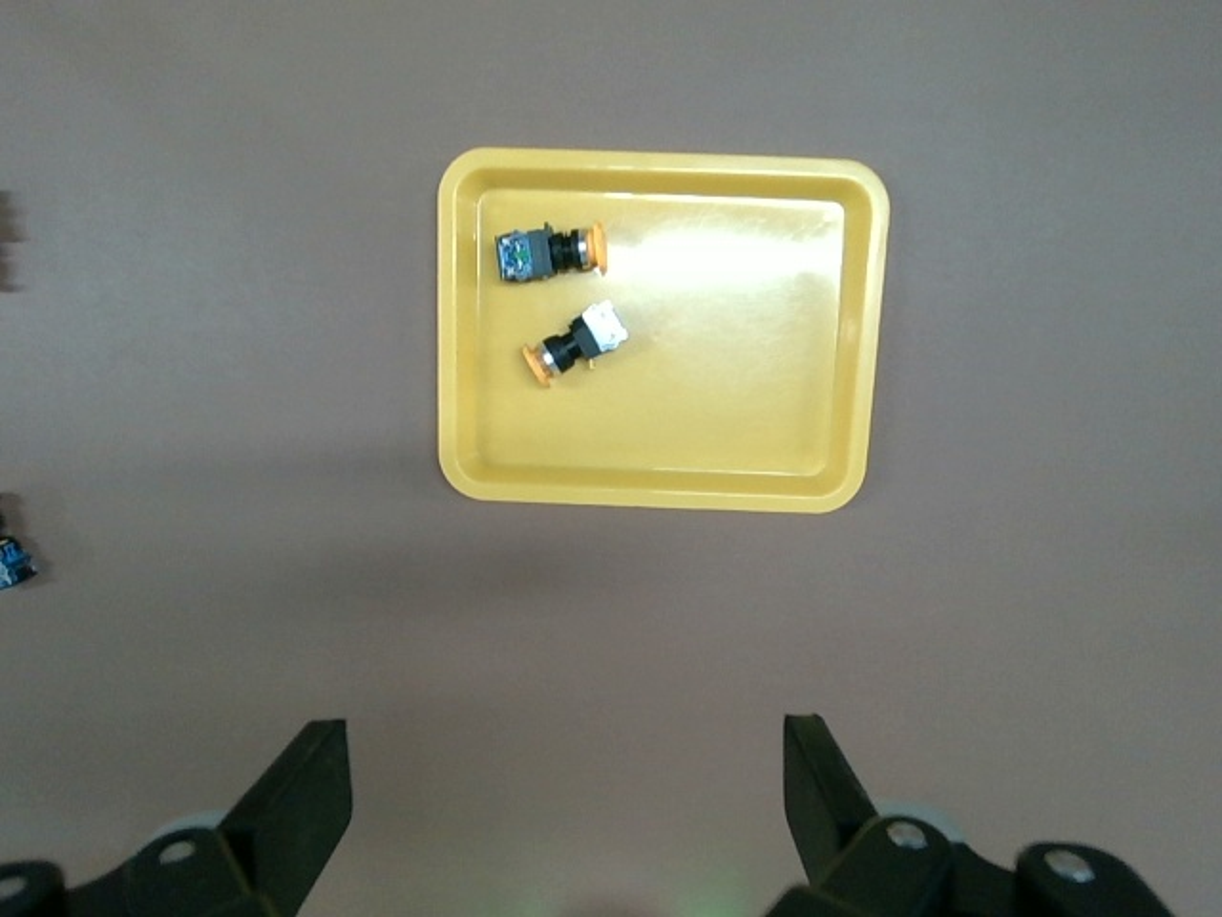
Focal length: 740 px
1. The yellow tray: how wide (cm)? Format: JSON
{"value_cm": 33.2}
